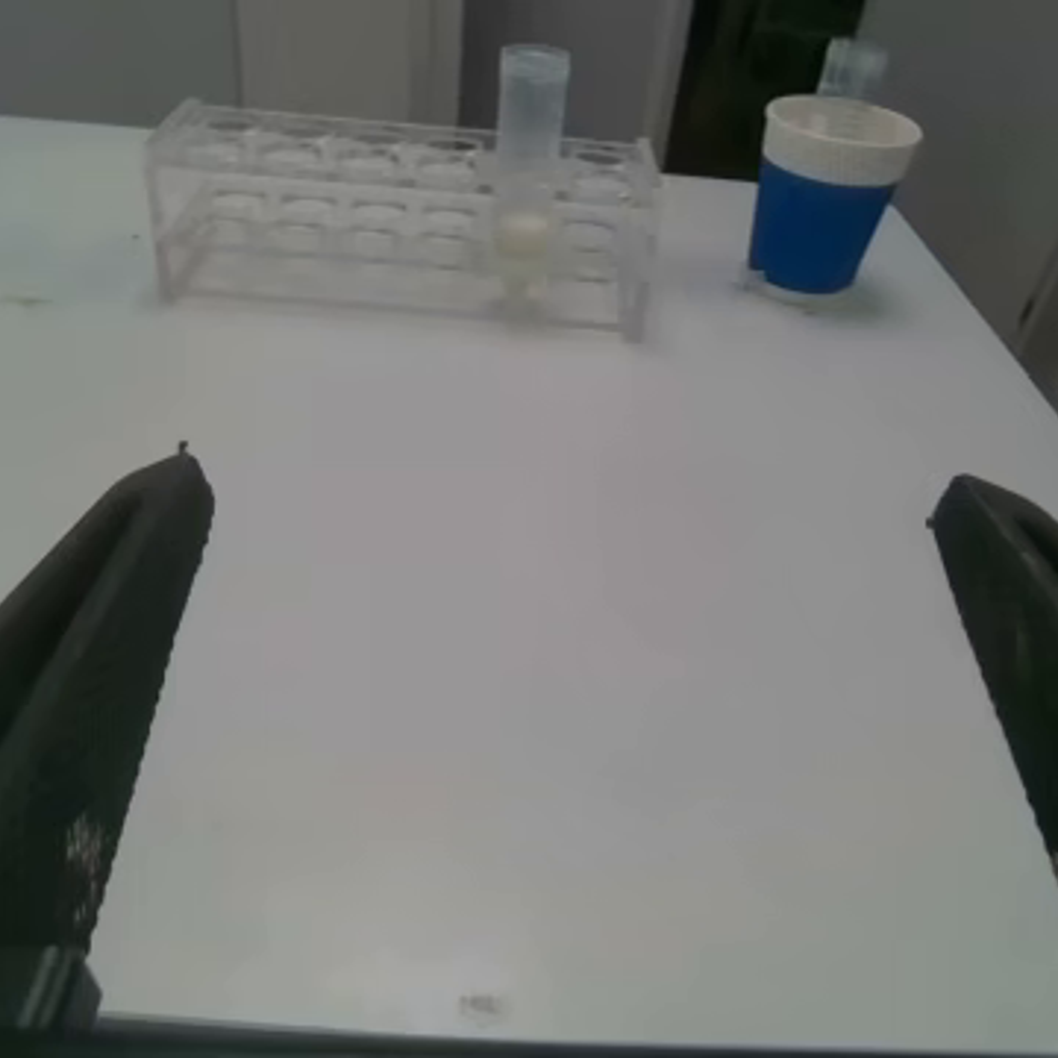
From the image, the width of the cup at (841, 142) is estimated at 0.063 metres.
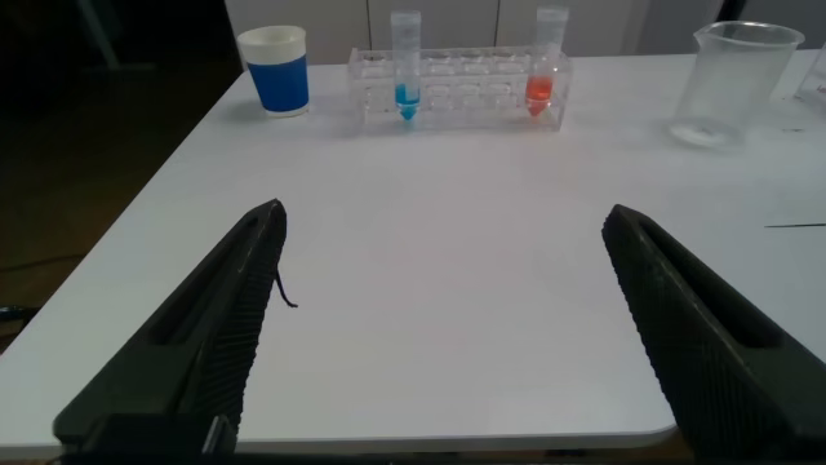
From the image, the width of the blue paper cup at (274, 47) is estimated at 0.064 metres.
